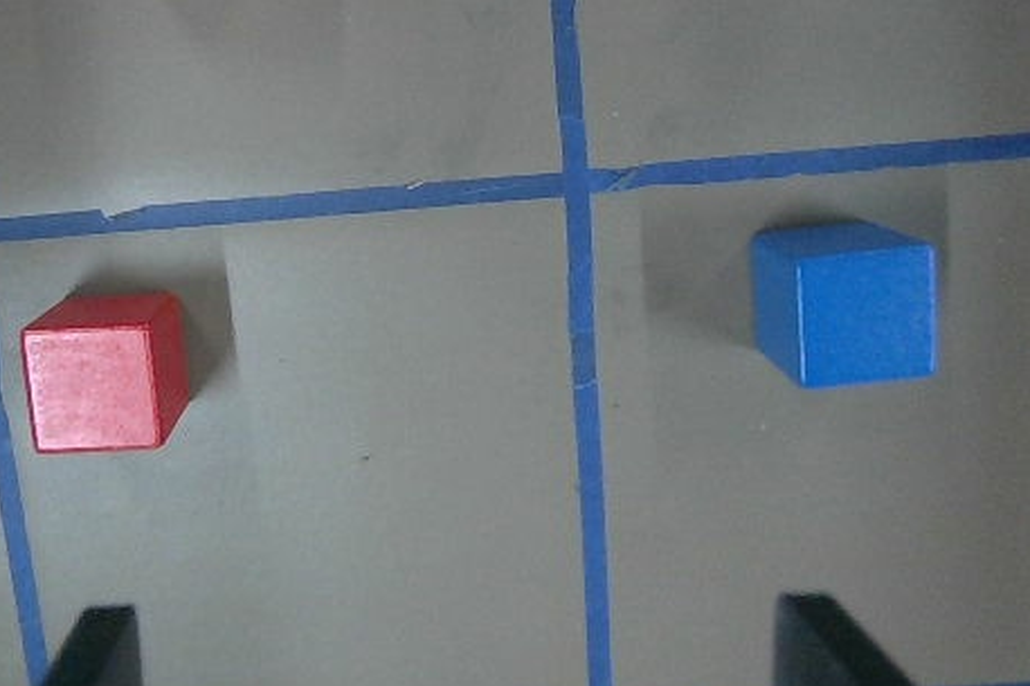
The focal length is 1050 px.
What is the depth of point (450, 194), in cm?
41.7
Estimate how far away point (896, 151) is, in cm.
40.9
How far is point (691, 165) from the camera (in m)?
0.412
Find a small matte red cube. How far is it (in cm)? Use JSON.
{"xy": [106, 363], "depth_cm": 38.2}
